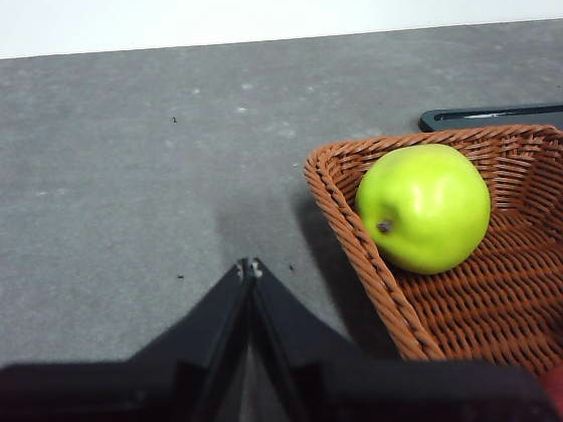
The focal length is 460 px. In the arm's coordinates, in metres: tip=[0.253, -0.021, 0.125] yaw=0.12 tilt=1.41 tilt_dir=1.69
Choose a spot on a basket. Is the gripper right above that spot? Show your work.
Basket: at (342, 212)
Where the gripper would land: below the image
Offset right in the image ≈ 0.050 m
Offset up in the image ≈ 0.104 m
Image right, in the arm's axes = (cos(yaw), sin(yaw)) = (cos(0.12), sin(0.12)) = (0.993, 0.120)
Image up, in the arm's axes = (-sin(yaw), cos(yaw)) = (-0.120, 0.993)
Move = offset right × image right + offset up × image up = 0.050 × (0.993, 0.120) + 0.104 × (-0.120, 0.993) = (0.037, 0.109) m
Target = tip + move = (0.253, -0.021) + (0.037, 0.109) = (0.290, 0.088) m
Length of the move = √(0.037² + 0.109²) = 0.115 m
Lined up (within 0.02 m)? 0.115 ≥ 0.02, so no
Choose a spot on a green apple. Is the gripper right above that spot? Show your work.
Green apple: at (423, 208)
Where the gripper would land: below the image
Offset right in the image ≈ 0.090 m
Offset up in the image ≈ 0.097 m
Image right, in the arm's axes = (cos(yaw), sin(yaw)) = (cos(0.12), sin(0.12)) = (0.993, 0.120)
Image up, in the arm's axes = (-sin(yaw), cos(yaw)) = (-0.120, 0.993)
Move = offset right × image right + offset up × image up = 0.090 × (0.993, 0.120) + 0.097 × (-0.120, 0.993) = (0.078, 0.107) m
Target = tip + move = (0.253, -0.021) + (0.078, 0.107) = (0.331, 0.086) m
Length of the move = √(0.078² + 0.107²) = 0.132 m
Lined up (within 0.02 m)? 0.132 ≥ 0.02, so no
